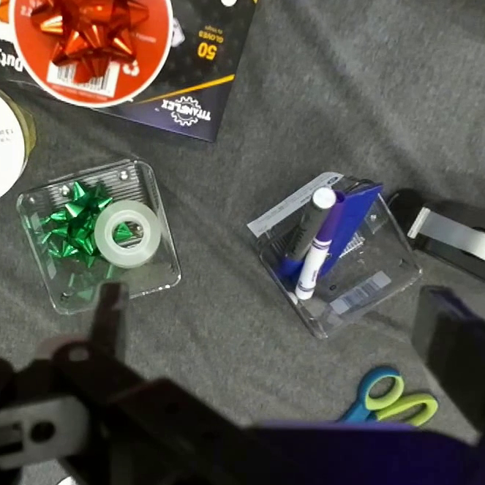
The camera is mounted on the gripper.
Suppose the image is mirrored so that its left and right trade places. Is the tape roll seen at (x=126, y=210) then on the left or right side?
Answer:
Right.
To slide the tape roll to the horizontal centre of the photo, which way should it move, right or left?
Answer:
Right.
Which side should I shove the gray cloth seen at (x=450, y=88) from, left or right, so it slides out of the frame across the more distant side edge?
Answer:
Right.
